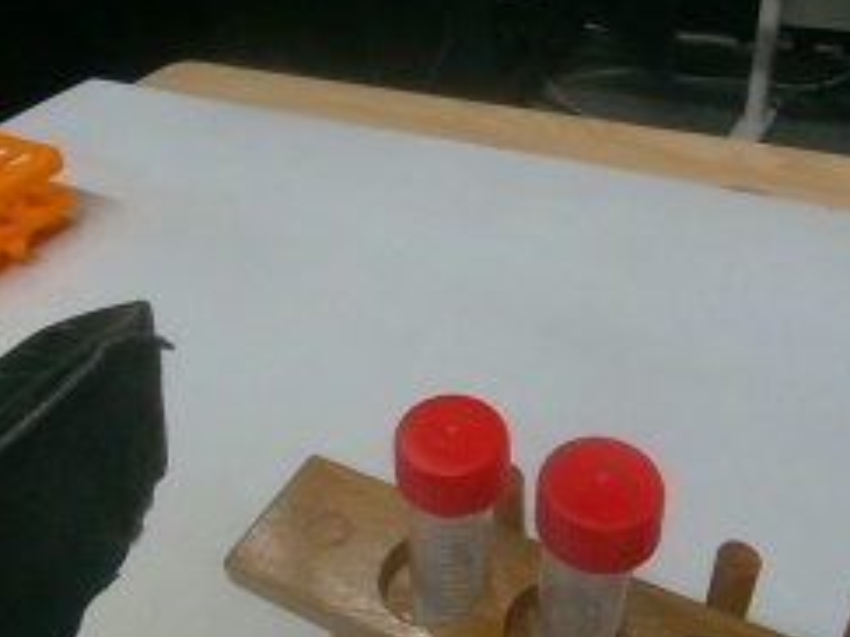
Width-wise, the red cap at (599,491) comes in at 20 mm.
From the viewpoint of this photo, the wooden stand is 169 mm away.
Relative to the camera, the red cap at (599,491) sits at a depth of 122 mm.
